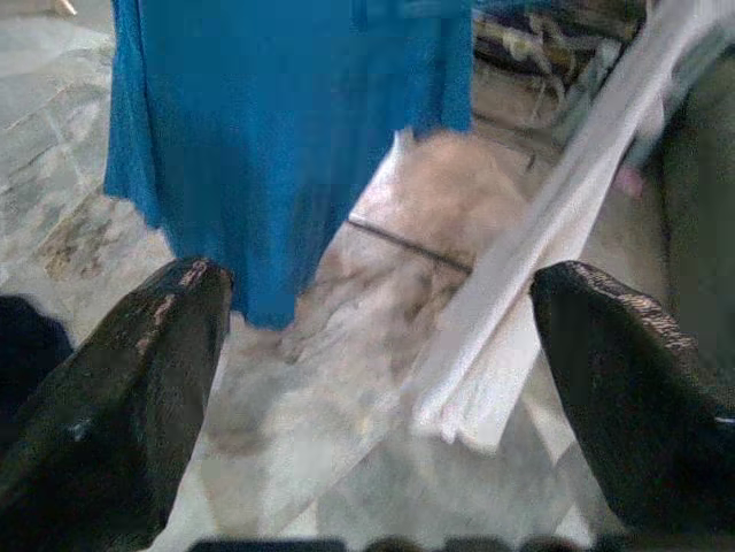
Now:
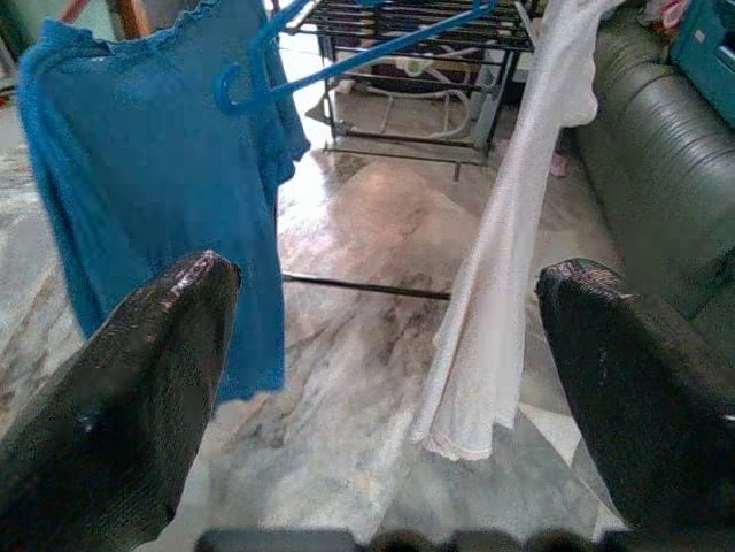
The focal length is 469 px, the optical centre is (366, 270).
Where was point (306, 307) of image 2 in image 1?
[349, 248]
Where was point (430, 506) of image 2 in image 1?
[412, 455]
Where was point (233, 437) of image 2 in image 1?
[253, 344]
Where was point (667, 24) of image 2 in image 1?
out of view
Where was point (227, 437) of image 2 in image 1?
[248, 343]
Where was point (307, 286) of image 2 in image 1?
[356, 230]
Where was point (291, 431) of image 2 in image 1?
[306, 354]
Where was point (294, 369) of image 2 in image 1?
[322, 302]
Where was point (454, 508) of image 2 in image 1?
[434, 466]
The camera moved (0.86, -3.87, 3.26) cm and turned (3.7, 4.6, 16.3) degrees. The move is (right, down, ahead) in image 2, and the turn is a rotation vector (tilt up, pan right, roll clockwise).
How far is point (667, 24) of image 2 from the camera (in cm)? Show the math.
Same point in image 1: out of view, so can't triangulate
Estimated depth ~ 122.7 cm
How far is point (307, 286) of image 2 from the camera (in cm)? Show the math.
Same point in image 1: (356, 230)
Lens distortion: small
With the camera's turn undone = (356, 230) rotated by (-3.7, -4.6, -16.3) degrees = (312, 270)
Shift in y = 270 - 286 = -16 px
Pixels from centre = 270 - 270 = 0 px
Depth = (focal length * move down - pixels from centre * move ahead) / shift = (469 * (-3.87) - 0 * 3.26) / (-16) = (-1815.03 - 0) / (-16) = -1815.03 / (-16) = 113.4 cm
